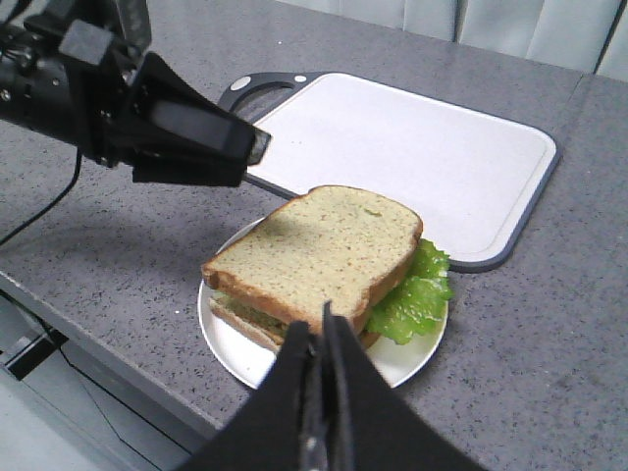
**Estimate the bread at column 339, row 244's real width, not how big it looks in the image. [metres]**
0.109 metres.

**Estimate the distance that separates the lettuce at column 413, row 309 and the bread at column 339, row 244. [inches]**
2.6 inches.

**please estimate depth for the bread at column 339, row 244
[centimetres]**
33.5 centimetres.

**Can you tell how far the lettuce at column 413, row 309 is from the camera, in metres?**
0.327 metres.

